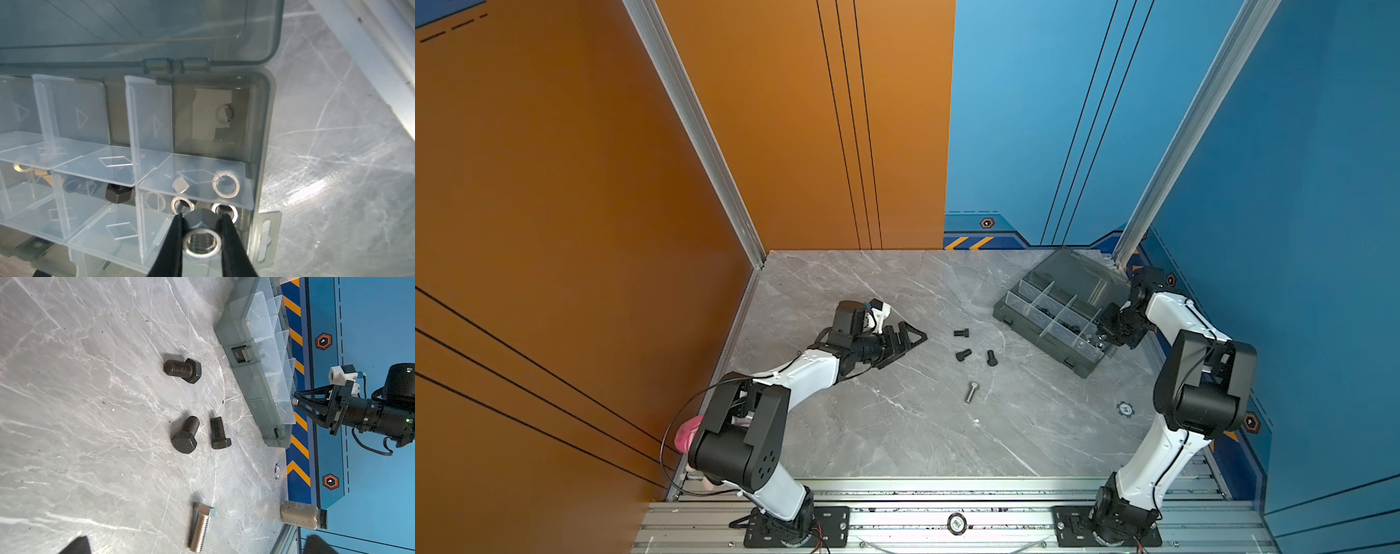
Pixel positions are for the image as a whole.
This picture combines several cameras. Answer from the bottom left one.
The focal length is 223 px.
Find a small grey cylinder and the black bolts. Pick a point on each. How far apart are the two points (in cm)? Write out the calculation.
Small grey cylinder: at (302, 515), depth ≈ 56.1 cm
Black bolts: at (183, 371), depth ≈ 23.7 cm
Gap in the image plane ≈ 39.0 cm
Depth gap = 56.1 − 23.7 = 32.4 cm
Straight-line distance = √(gap in the image plane² + depth gap²) = √(39.0² + 32.4²) = 50.7 cm
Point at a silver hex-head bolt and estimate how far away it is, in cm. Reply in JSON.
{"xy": [200, 526], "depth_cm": 26.2}
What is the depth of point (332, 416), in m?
0.444
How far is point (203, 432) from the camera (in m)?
0.296
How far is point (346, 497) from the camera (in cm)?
65.8
